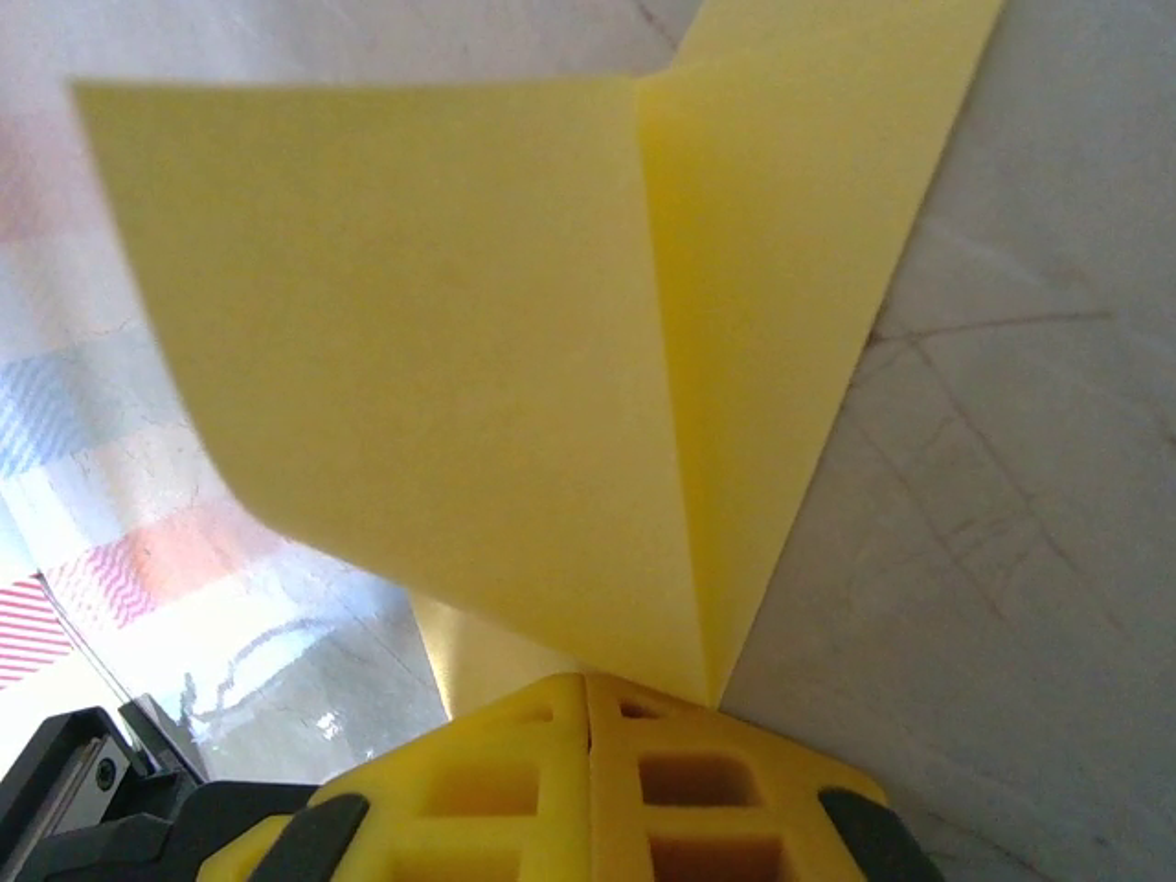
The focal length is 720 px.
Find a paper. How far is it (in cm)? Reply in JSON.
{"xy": [548, 414], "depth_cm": 7.5}
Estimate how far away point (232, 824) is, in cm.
11.7
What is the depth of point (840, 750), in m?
0.069
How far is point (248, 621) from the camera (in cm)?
19.4
